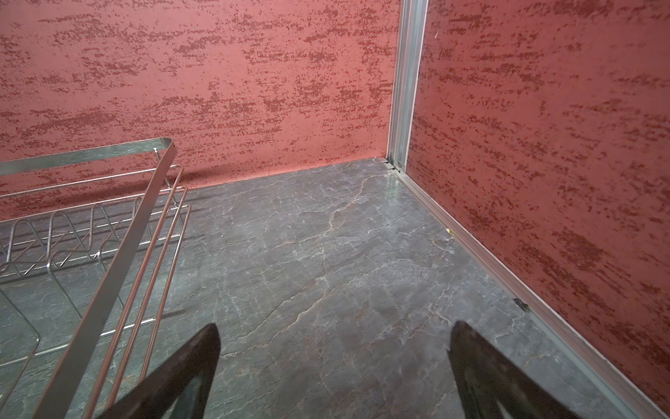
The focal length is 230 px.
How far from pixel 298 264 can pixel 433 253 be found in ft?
0.523

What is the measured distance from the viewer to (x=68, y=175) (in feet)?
1.276

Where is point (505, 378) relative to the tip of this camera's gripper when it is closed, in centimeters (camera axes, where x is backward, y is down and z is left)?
(3.2, -0.7, -4.8)

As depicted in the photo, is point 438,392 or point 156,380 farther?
point 438,392

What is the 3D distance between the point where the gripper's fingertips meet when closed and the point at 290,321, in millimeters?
144

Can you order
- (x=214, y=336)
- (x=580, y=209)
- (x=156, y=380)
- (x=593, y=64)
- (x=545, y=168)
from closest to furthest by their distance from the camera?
(x=156, y=380)
(x=214, y=336)
(x=593, y=64)
(x=580, y=209)
(x=545, y=168)

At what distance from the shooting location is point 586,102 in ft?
0.691

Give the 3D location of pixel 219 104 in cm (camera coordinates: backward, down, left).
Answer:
(-39.2, -15.4, 18.6)

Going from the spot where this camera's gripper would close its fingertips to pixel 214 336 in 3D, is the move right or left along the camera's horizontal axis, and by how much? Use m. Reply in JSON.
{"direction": "left", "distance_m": 0.046}

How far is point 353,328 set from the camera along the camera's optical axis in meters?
0.214

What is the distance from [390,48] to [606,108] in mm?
319

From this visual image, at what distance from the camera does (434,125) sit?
1.349ft

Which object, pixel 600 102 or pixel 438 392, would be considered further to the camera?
pixel 600 102

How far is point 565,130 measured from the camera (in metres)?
0.229

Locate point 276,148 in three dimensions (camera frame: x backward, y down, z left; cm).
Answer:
(-45.8, -10.0, 10.6)

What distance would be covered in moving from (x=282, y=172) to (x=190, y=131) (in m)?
0.174

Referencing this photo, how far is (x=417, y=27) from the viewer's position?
392 mm

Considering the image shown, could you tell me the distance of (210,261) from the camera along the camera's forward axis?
0.937 feet

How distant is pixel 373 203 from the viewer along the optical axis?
361 millimetres

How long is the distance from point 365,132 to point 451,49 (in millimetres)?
195

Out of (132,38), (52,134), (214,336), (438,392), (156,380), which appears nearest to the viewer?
(156,380)

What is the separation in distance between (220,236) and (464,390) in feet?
1.014

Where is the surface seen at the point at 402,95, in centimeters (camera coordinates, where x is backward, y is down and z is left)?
(-45.1, -19.5, -13.7)

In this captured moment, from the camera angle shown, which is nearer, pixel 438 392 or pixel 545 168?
pixel 438 392

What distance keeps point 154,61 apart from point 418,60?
421 millimetres

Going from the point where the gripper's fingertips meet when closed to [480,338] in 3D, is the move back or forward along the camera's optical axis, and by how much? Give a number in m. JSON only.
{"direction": "back", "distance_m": 0.017}

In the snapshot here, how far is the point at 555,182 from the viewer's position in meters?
0.246
